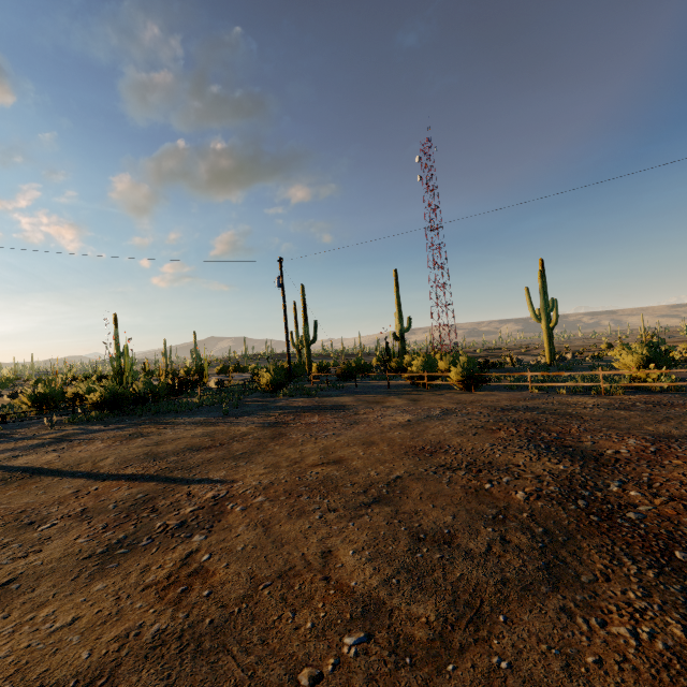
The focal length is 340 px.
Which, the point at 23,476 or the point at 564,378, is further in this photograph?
the point at 564,378

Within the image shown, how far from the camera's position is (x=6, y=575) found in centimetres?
345

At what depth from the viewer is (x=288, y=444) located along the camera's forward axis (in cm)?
791

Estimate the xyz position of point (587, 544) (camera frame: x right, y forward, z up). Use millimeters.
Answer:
(2240, 3150, -1846)

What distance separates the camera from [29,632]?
2.65m

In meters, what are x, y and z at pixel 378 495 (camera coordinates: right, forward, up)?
(0.47, 4.61, -2.04)

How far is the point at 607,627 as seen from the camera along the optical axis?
2.23 m

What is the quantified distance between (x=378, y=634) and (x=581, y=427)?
22.2 ft

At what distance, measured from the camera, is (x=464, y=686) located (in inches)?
76.6

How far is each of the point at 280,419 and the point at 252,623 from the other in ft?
30.3

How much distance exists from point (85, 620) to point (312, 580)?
180 centimetres

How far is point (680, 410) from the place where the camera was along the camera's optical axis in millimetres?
8516

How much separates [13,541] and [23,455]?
637cm

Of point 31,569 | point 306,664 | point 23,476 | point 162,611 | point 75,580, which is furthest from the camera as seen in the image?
point 23,476

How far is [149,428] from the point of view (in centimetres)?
1166

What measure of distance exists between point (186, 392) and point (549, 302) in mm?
31580

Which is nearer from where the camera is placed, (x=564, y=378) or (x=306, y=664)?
(x=306, y=664)

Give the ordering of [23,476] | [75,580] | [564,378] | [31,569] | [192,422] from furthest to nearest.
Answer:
1. [564,378]
2. [192,422]
3. [23,476]
4. [31,569]
5. [75,580]

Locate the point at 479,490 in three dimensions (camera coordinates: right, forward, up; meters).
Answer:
(1.79, 4.52, -1.93)

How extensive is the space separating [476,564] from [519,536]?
0.68m

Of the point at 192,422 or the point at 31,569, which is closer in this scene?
the point at 31,569

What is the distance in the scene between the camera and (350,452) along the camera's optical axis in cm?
677

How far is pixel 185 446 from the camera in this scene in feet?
28.6
